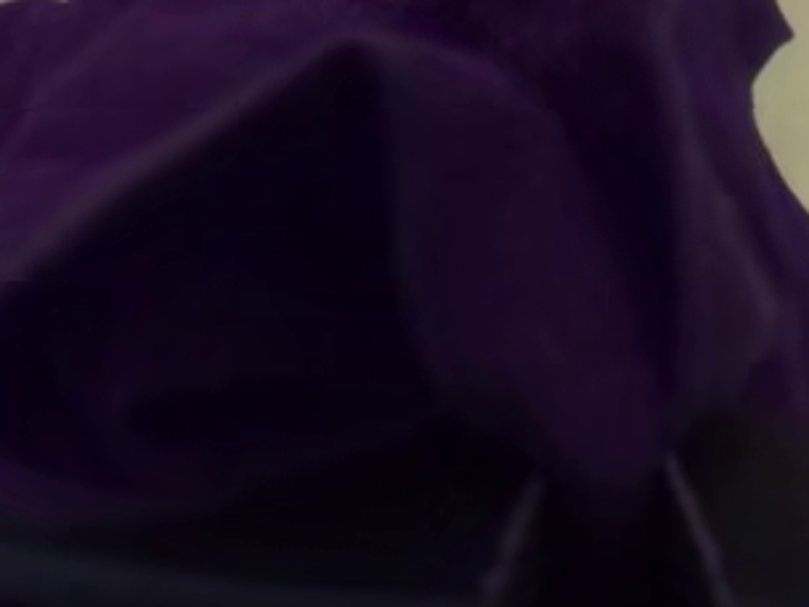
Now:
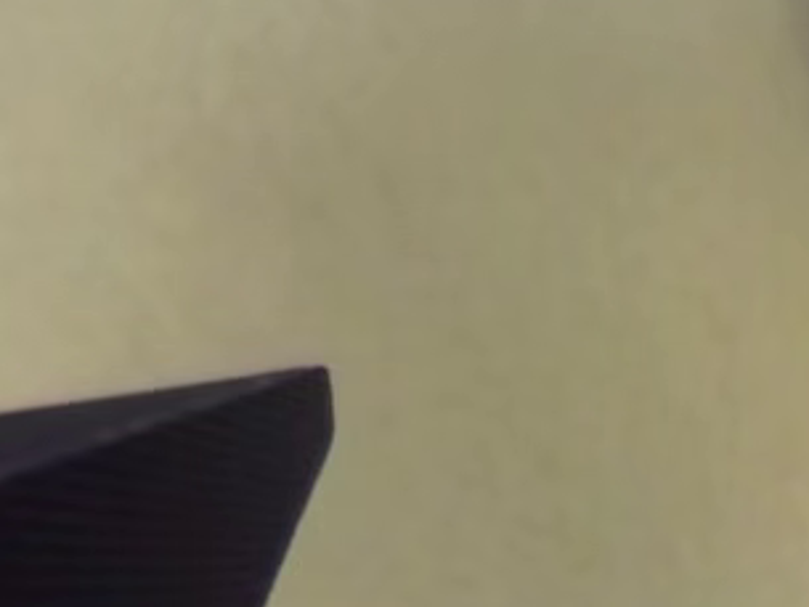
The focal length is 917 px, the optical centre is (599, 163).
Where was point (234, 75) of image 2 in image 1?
out of view
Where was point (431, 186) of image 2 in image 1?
out of view
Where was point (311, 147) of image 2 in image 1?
out of view
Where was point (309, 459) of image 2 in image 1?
on the gripper
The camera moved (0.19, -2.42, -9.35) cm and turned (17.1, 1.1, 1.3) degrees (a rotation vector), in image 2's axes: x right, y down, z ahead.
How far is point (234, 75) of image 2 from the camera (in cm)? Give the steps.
Same point in image 1: out of view, so can't triangulate
Estimated depth ≈ 34.0 cm
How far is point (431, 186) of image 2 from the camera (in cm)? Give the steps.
Same point in image 1: out of view, so can't triangulate
Estimated depth ≈ 37.1 cm
